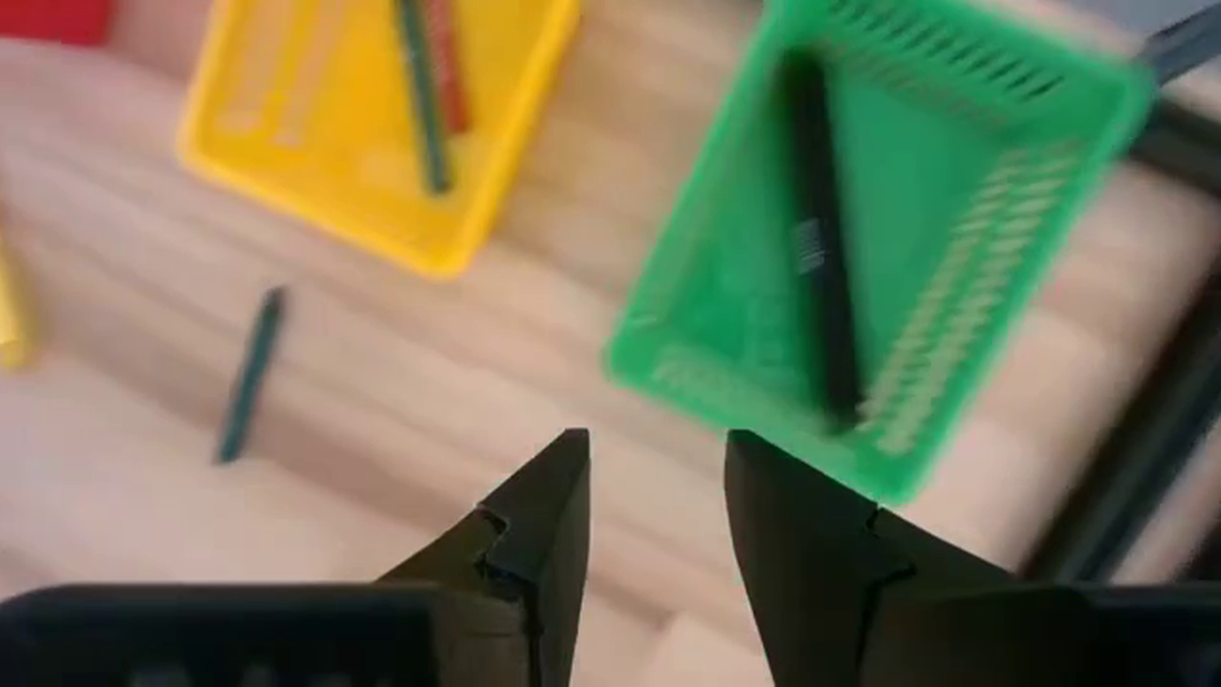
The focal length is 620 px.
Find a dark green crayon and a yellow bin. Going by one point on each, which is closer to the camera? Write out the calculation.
Dark green crayon: pixel (250, 373), depth ≈ 28.7 cm
Yellow bin: pixel (287, 172), depth ≈ 24.9 cm
Comparison: 24.9 < 28.7
Answer: yellow bin
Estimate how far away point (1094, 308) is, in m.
0.244
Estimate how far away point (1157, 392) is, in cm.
23.8
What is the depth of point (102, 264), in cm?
29.1
